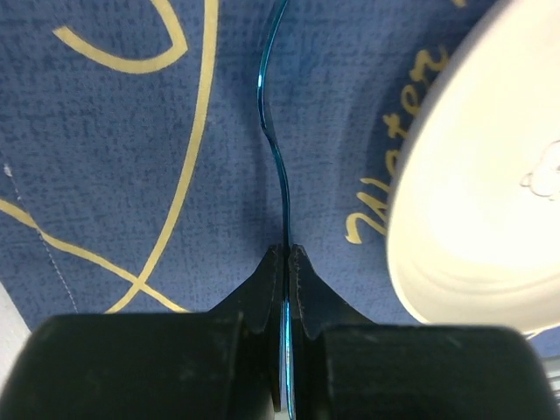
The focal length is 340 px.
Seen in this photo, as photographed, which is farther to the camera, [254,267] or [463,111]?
[254,267]

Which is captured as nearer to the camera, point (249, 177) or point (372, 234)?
point (249, 177)

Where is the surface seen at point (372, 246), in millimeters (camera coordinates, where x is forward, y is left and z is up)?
(164, -42, -17)

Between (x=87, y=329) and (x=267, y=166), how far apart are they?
9.8cm

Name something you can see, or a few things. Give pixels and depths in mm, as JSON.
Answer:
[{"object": "fork", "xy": [279, 166], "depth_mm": 127}, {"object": "plate", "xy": [481, 192], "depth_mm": 153}]

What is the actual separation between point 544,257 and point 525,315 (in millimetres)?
35

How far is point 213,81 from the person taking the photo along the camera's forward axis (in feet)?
0.347

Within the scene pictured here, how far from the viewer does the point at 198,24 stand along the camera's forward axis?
96mm

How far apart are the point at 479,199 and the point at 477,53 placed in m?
0.078

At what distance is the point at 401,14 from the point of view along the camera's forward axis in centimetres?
10.6

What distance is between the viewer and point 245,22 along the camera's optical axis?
0.322 feet

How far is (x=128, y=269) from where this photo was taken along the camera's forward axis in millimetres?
140

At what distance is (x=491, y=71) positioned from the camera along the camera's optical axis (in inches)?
4.54

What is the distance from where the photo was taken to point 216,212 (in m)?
0.133

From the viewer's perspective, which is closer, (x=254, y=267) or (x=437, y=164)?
(x=437, y=164)

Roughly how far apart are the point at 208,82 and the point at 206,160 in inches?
1.06

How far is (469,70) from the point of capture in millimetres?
100

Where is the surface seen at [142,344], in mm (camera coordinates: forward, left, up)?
(32, 13, -13)
